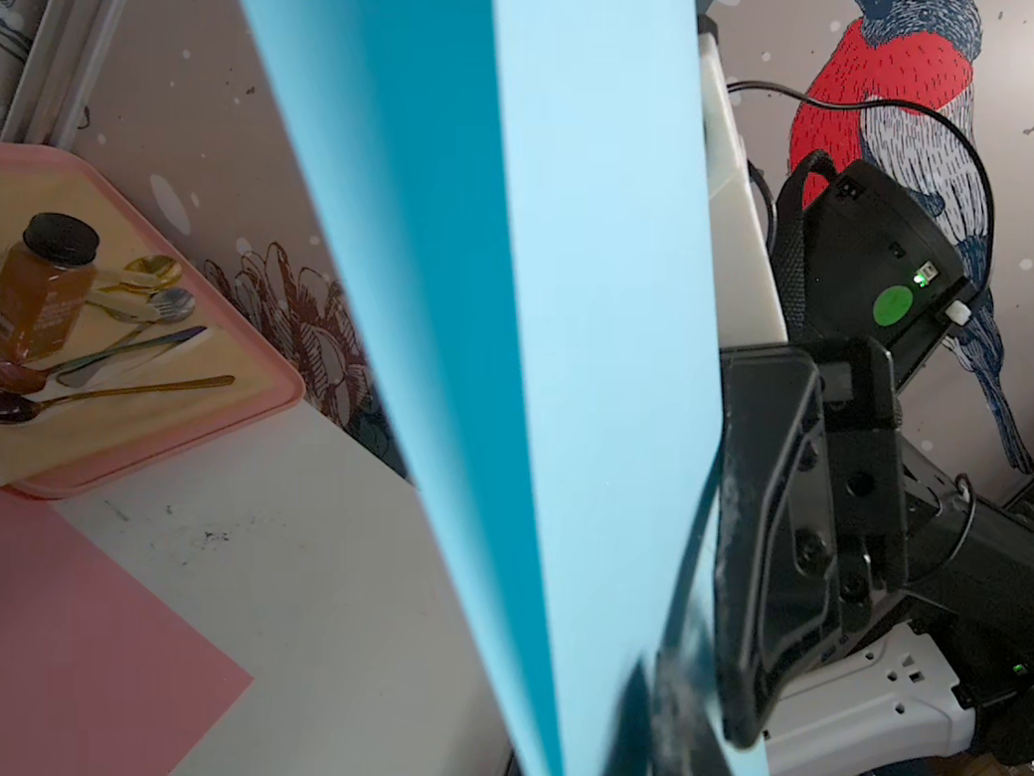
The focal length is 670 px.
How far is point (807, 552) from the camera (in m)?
0.149
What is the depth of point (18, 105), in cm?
69.1
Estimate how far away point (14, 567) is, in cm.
41.7
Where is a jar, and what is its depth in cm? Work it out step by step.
Location: (46, 276)
Edge pixels: (6, 359), (74, 218)
Size in pixels = √((74 - 6)² + (359 - 218)²) = 157 px
Physical size ≈ 11.3 cm
Distance = focal length × physical size / size in pixels = 670 × 11.3 / 157 = 48.2 cm
